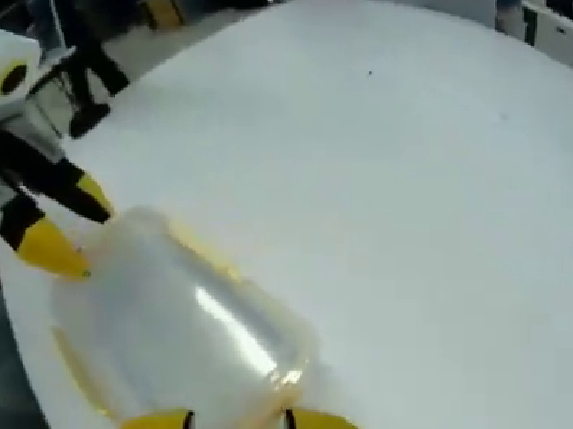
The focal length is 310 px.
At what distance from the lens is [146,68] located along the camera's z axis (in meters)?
2.827

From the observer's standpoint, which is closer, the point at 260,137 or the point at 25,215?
the point at 25,215

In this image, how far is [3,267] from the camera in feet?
1.018

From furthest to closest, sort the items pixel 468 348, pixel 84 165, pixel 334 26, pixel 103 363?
1. pixel 334 26
2. pixel 84 165
3. pixel 103 363
4. pixel 468 348

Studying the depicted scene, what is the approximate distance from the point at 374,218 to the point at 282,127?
172mm

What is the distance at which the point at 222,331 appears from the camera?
0.211 m

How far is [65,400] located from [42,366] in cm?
5.6

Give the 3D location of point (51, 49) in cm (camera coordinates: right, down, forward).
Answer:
(-55.0, -45.6, 52.0)

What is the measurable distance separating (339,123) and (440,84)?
0.673 feet

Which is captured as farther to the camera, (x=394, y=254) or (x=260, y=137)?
(x=260, y=137)

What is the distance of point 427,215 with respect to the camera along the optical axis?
0.841 feet

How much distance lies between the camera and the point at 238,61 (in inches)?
21.51

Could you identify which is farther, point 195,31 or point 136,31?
point 136,31

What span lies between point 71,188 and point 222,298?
0.150 metres

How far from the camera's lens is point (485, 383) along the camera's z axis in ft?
0.526

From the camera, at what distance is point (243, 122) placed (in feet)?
1.287

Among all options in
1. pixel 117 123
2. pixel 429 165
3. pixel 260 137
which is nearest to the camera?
pixel 429 165

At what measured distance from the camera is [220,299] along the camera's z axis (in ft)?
0.747

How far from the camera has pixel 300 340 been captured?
0.669 ft

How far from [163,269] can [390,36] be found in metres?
0.624

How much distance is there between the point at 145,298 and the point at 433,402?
24.5 centimetres

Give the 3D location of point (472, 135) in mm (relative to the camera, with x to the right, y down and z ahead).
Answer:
(232, -106, 320)

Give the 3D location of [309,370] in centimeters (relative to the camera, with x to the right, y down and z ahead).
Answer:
(1.9, 10.5, 19.0)
